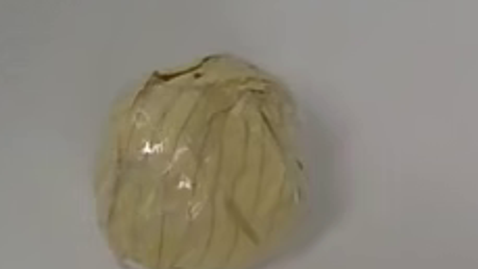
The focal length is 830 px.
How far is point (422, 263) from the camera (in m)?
0.283
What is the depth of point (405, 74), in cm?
30.1
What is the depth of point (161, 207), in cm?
21.7
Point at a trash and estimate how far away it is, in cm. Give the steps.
Position in the image: (205, 169)
Edge pixels: (97, 168), (303, 168)
Span in pixels = 303 - 97 = 206 px
Real span ~ 5.8 cm
Distance = focal length * real span / span in pixels = 830 * 5.8 / 206 = 23.4 cm
